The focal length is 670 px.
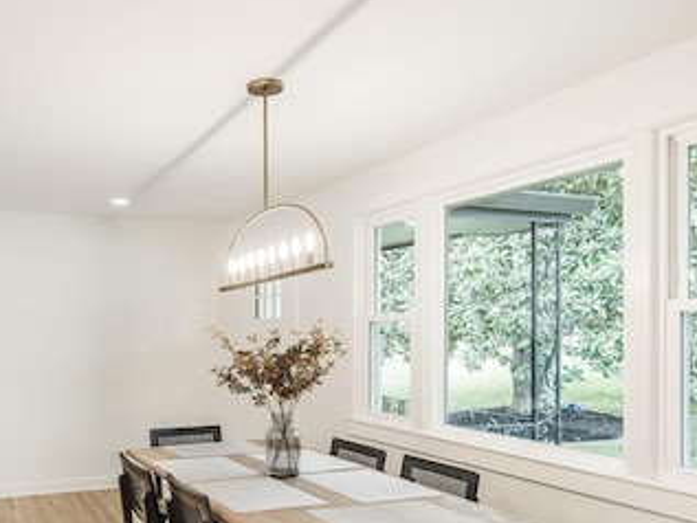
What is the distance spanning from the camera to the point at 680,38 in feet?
9.13

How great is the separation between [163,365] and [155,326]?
1.22 ft

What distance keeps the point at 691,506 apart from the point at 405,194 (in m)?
2.16

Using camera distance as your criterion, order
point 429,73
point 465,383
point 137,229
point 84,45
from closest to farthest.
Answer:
point 84,45 < point 429,73 < point 465,383 < point 137,229

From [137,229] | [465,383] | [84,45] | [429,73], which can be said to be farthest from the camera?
[137,229]

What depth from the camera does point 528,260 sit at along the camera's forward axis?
3.62m

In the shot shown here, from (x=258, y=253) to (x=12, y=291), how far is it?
124 inches

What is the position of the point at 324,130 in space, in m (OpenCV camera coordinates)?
(-0.15, -0.67, 3.61)

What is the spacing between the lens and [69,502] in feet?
16.3

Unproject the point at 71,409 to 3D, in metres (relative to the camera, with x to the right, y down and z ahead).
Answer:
(-2.40, 1.28, 5.41)

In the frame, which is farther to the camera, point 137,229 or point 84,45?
point 137,229

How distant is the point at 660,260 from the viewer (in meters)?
2.87

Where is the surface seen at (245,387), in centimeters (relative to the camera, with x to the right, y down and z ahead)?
(-47, 57, 295)

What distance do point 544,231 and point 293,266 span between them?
4.37ft

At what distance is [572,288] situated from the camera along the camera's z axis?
337cm

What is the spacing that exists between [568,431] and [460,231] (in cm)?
123

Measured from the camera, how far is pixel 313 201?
16.8 feet

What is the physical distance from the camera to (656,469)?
280cm

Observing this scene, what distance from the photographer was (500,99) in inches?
129

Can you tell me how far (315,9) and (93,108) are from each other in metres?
1.29

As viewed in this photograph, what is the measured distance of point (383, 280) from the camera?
4.50 meters

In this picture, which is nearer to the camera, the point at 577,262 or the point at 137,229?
the point at 577,262

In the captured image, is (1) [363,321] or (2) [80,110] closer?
(2) [80,110]
